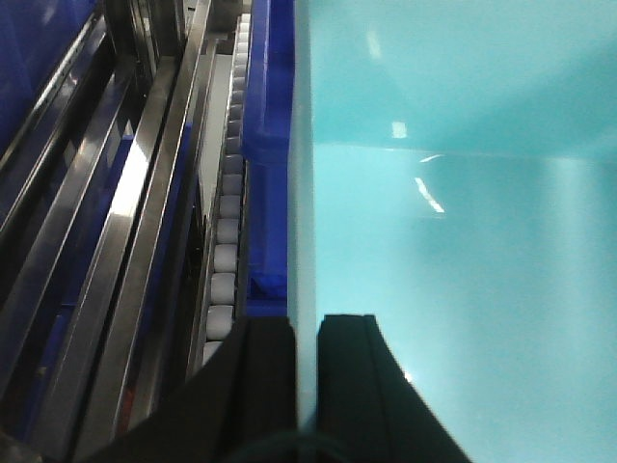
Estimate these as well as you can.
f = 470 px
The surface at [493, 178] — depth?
24.2 cm, roughly.

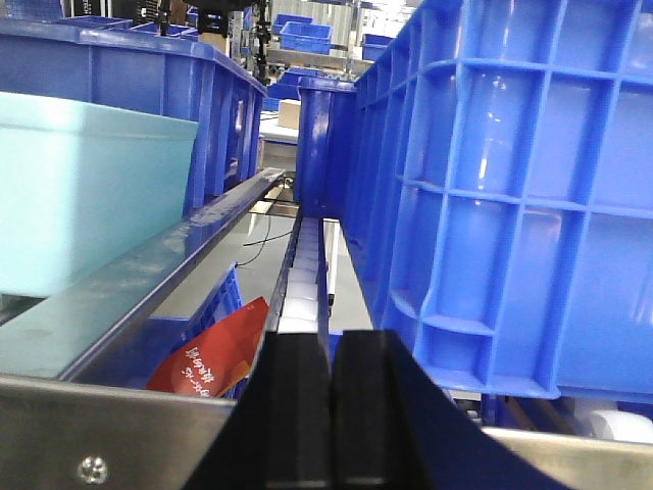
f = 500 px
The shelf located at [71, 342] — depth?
20.6 cm, roughly.

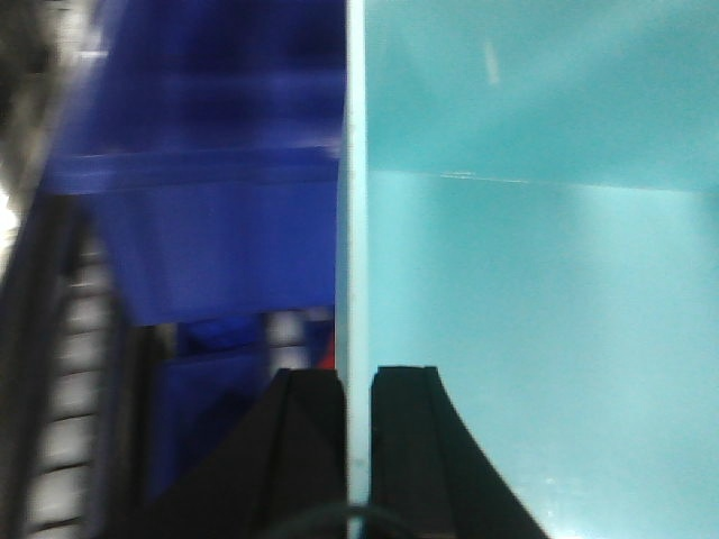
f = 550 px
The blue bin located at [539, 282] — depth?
23.1 cm, roughly.

